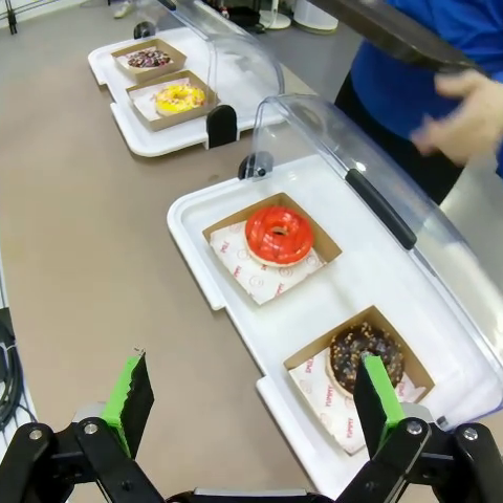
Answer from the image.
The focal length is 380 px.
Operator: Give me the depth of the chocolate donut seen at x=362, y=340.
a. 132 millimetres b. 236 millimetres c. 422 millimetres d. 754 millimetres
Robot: c.
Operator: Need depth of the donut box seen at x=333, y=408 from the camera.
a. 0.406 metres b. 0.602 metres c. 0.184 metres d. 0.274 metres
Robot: a.
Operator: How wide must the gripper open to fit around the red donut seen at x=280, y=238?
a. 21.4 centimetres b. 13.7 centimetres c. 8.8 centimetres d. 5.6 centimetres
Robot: c.
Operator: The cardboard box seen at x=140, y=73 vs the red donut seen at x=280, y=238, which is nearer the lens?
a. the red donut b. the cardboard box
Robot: a.
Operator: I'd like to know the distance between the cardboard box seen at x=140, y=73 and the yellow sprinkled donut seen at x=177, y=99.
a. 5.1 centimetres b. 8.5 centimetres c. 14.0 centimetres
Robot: c.
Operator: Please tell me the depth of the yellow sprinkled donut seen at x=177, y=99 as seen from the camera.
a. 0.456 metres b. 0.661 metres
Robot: b.
